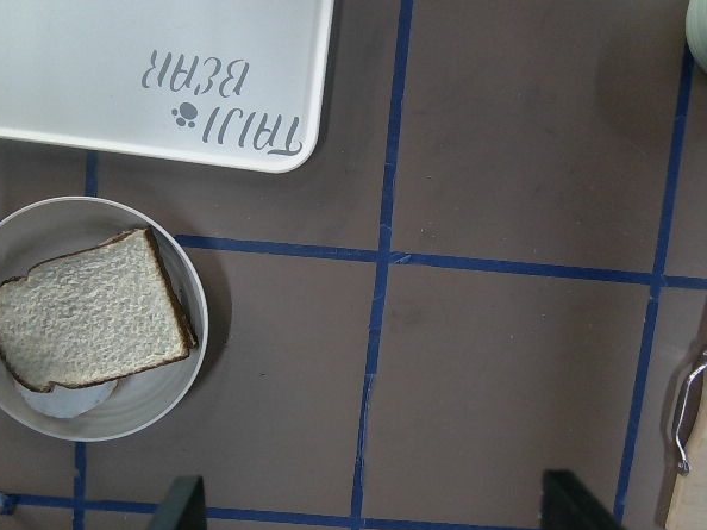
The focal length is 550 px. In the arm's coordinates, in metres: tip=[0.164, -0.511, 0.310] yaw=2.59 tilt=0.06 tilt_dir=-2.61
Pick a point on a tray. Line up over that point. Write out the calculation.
Tray: pixel (211, 82)
Where the gripper would land: (334, 331)
Gap right in the picture ≈ -0.094 m
Gap up in the picture ≈ 0.206 m
Picture right, in the arm's axes = (cos(yaw), sin(yaw)) = (cos(2.59), sin(2.59)) = (-0.852, 0.524)
Picture up, in the arm's axes = (-sin(yaw), cos(yaw)) = (-0.524, -0.852)
Move = gap right × picture right + gap up × picture up = -0.094 × (-0.852, 0.524) + 0.206 × (-0.524, -0.852) = (-0.028, -0.225) m
New position = tip + move = (0.164, -0.511) + (-0.028, -0.225) = (0.136, -0.736) m
Distance to move = √((-0.028)² + (-0.225)²) = 0.227 m
Lined up before the move (within 0.02 m)? 0.227 ≥ 0.02, so no
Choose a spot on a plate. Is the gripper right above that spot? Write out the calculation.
Plate: pixel (55, 226)
Where the gripper would land: (334, 331)
Gap right in the picture ≈ -0.222 m
Gap up in the picture ≈ 0.094 m
Picture right, in the arm's axes = (cos(yaw), sin(yaw)) = (cos(2.59), sin(2.59)) = (-0.852, 0.524)
Picture up, in the arm's axes = (-sin(yaw), cos(yaw)) = (-0.524, -0.852)
Move = gap right × picture right + gap up × picture up = -0.222 × (-0.852, 0.524) + 0.094 × (-0.524, -0.852) = (0.140, -0.196) m
New position = tip + move = (0.164, -0.511) + (0.140, -0.196) = (0.304, -0.707) m
Distance to move = √(0.140² + (-0.196)²) = 0.241 m
Lined up (within 0.02 m)? 0.241 ≥ 0.02, so no
